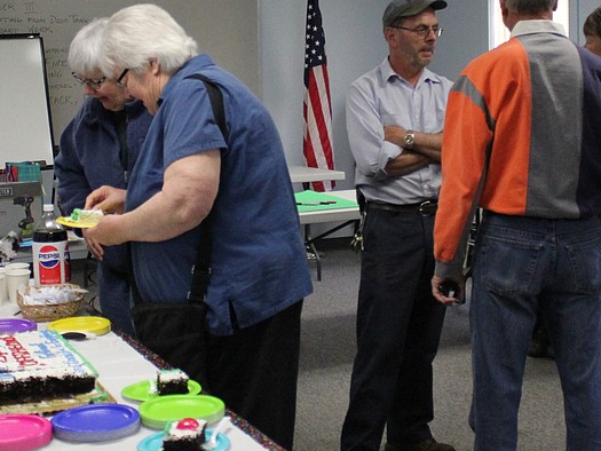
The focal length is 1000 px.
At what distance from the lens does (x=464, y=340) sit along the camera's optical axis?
5156 mm

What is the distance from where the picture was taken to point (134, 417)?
174 centimetres

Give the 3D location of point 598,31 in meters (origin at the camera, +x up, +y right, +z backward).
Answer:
(0.57, 0.88, -2.91)

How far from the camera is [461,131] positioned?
2.52 meters

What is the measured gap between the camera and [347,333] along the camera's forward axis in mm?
5315

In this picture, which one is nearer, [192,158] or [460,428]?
[192,158]

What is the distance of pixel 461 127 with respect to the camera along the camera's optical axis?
2515 millimetres

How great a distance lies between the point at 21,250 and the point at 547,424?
2.10 meters

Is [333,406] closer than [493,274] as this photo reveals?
No

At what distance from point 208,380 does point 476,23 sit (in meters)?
5.57

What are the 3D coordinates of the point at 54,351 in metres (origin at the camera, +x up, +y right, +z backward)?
(-0.25, -0.49, -2.03)

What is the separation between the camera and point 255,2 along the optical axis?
7.59 m

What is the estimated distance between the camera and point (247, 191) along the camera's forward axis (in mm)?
2259

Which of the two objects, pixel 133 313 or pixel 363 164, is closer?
pixel 133 313

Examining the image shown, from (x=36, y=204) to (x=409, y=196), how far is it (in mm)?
1737

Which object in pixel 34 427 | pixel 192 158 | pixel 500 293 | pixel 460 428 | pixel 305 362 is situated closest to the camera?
pixel 34 427

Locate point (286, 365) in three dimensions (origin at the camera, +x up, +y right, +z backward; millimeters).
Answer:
(-325, -32, -2372)

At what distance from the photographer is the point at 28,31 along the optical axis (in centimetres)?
690

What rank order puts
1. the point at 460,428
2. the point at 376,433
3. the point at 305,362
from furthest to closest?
1. the point at 305,362
2. the point at 460,428
3. the point at 376,433

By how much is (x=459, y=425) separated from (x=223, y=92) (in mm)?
2166

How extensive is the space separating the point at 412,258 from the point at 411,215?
13 cm

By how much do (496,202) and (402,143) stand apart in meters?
0.74

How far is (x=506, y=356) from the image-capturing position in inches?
101
